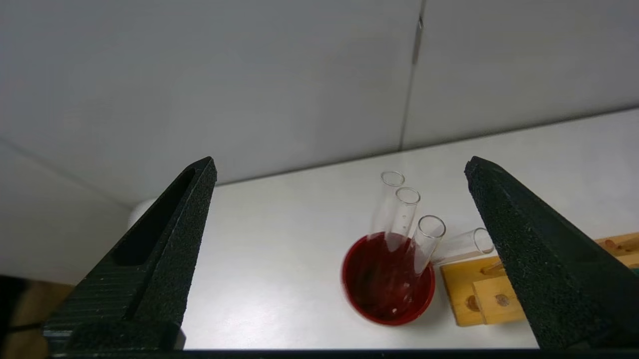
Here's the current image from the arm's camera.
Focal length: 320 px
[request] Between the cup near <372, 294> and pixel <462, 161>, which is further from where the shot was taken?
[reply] pixel <462, 161>
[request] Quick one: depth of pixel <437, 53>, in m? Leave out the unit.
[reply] 0.298
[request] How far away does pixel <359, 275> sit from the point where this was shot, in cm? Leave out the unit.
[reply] 33.0
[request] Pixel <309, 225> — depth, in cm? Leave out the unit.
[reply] 41.7
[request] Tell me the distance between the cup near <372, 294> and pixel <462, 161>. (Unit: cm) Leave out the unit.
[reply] 21.3
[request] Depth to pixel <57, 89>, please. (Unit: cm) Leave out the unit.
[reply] 28.1
